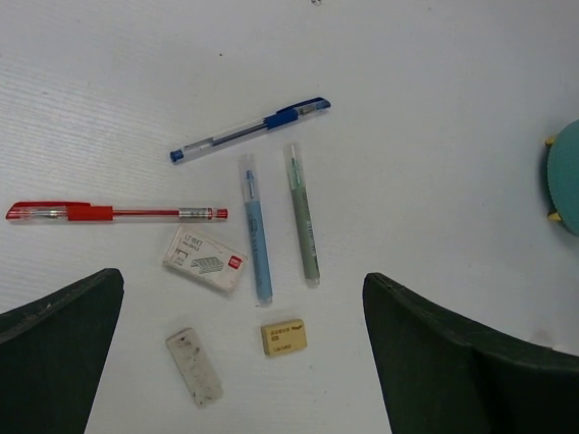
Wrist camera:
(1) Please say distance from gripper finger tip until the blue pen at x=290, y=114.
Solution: 22.0 centimeters
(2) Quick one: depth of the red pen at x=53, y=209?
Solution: 26.3 centimeters
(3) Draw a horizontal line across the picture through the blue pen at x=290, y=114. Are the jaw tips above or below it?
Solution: below
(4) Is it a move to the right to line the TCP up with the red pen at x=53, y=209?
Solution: no
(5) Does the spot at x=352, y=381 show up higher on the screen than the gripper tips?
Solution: no
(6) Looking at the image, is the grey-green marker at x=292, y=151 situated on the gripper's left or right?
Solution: right
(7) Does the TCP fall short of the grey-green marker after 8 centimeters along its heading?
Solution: yes
